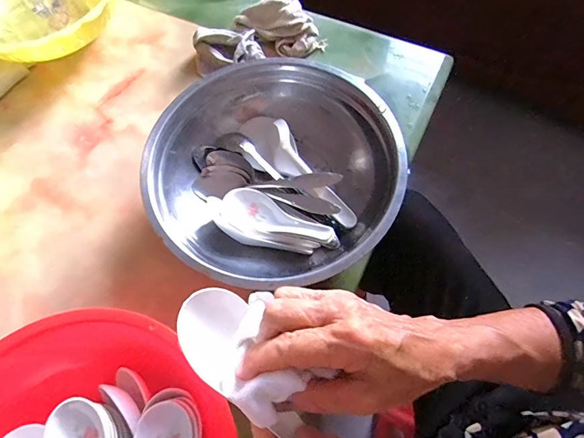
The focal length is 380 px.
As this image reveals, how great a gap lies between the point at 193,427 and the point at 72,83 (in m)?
0.47

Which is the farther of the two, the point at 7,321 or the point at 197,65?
the point at 197,65

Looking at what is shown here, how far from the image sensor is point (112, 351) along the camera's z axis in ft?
1.10

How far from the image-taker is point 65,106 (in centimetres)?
50.8

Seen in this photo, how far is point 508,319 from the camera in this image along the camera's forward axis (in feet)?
0.95

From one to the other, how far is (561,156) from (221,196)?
1.18 m

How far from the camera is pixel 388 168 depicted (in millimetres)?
392

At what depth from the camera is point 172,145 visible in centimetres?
41.6

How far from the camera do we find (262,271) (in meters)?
0.38

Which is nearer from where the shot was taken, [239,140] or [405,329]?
[405,329]

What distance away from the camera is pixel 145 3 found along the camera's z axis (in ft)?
1.86

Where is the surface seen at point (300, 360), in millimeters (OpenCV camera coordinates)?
(5, 81, 221)

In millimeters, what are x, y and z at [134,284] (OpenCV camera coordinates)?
(-168, 70, 407)

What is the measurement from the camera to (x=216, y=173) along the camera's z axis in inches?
16.81

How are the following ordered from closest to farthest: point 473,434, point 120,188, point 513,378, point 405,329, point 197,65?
point 405,329 → point 513,378 → point 473,434 → point 120,188 → point 197,65

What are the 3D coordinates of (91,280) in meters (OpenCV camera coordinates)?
(-0.216, 0.066, 0.410)

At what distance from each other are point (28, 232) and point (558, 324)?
53.5cm

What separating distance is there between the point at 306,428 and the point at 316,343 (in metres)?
0.07

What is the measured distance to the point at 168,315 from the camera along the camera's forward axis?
0.39 m

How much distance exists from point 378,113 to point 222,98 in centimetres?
18.0

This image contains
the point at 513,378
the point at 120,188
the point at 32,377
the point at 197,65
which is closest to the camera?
the point at 513,378

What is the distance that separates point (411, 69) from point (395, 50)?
38mm
